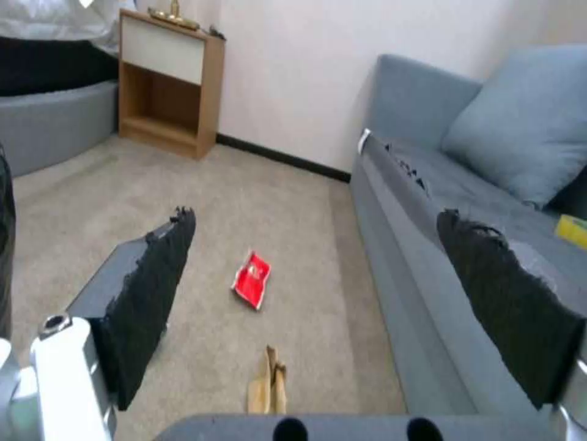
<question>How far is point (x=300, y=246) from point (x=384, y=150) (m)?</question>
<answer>0.410 metres</answer>
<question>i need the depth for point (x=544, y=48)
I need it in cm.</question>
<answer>114.7 centimetres</answer>
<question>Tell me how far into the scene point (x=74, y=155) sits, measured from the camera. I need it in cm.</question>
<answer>116.0 centimetres</answer>
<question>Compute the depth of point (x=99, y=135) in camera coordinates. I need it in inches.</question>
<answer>51.4 inches</answer>
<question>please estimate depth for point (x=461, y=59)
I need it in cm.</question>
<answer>158.6 centimetres</answer>
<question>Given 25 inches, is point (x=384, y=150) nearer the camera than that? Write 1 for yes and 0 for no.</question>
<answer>0</answer>
